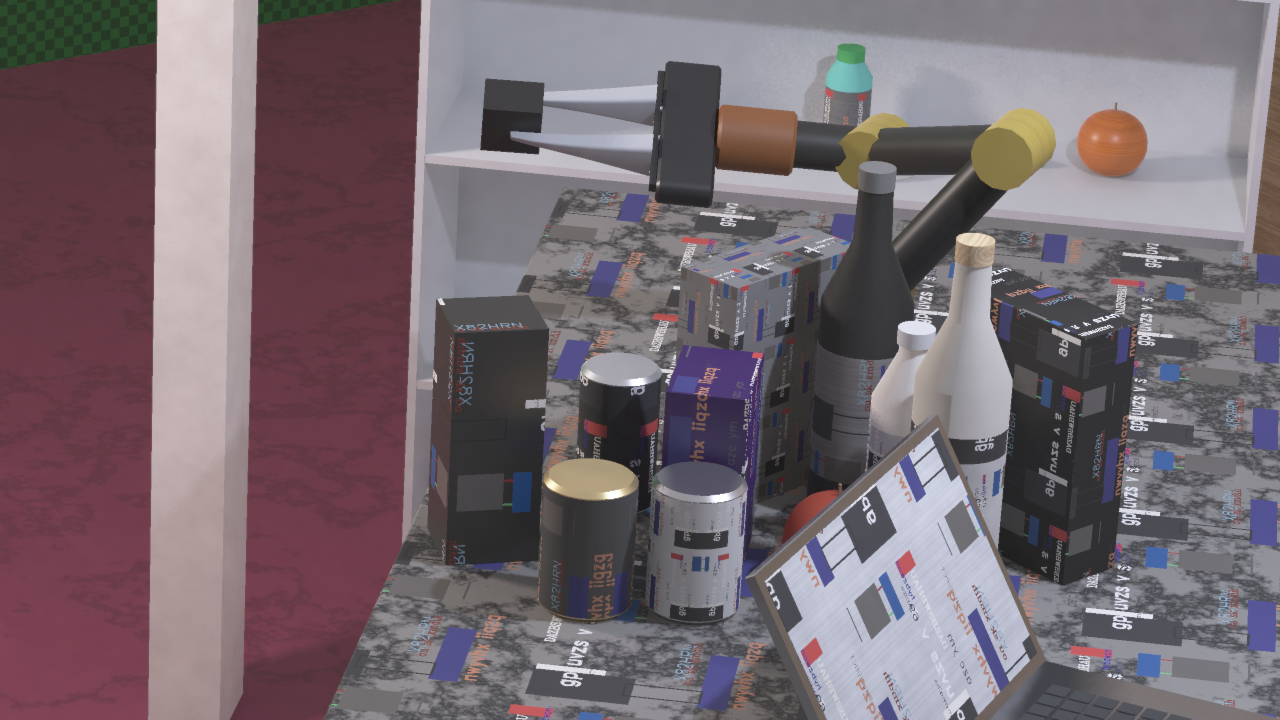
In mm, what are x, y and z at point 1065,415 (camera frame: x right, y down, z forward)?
(336, 44, 3579)

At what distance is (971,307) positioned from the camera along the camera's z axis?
3.488 meters

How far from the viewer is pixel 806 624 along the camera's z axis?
318.9cm

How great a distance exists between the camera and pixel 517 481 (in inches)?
141.10

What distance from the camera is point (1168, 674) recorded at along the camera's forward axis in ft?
11.428

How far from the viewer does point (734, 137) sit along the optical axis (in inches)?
152.69

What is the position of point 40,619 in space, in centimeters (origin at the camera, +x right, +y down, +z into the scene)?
(-72.0, 31.2, 544.5)

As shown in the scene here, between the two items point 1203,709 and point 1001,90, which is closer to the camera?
point 1203,709

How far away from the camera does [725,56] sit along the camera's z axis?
4904 mm

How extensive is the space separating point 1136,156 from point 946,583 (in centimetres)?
147.0

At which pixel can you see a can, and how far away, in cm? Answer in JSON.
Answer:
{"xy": [587, 540], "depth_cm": 348.4}

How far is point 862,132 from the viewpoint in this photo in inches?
152.57

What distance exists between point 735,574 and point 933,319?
2.268 ft

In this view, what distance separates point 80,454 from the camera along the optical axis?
590.7 centimetres

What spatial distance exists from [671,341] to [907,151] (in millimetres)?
350

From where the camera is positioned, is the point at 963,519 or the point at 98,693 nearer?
the point at 963,519

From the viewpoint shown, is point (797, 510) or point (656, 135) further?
point (656, 135)

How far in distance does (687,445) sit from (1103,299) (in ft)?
2.584
